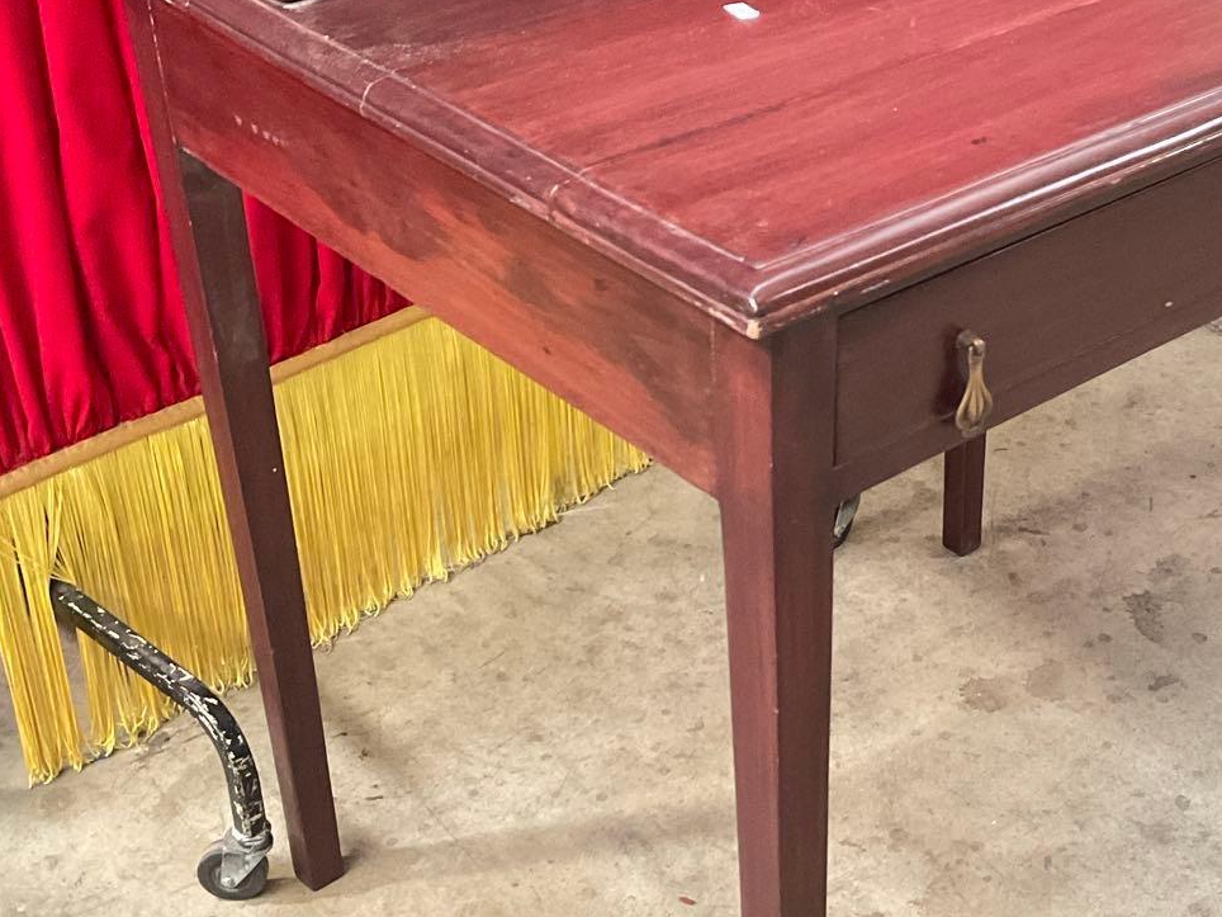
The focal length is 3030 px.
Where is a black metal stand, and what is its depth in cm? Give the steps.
Location: (218, 727)
Endpoints: (64, 577), (264, 889)
Size in the image = √((264 - 64)² + (889 - 577)²) = 371 px
Physical size ≈ 31.0 cm
Distance from the camera = focal length × physical size / size in the image = 3030 × 31.0 / 371 = 253.2 cm
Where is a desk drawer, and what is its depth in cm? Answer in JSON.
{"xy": [1207, 240], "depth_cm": 193.9}
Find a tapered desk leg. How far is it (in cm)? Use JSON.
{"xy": [781, 783], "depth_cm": 185.9}
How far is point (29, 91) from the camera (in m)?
2.404
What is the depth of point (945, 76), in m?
1.874
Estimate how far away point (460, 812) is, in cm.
263.5
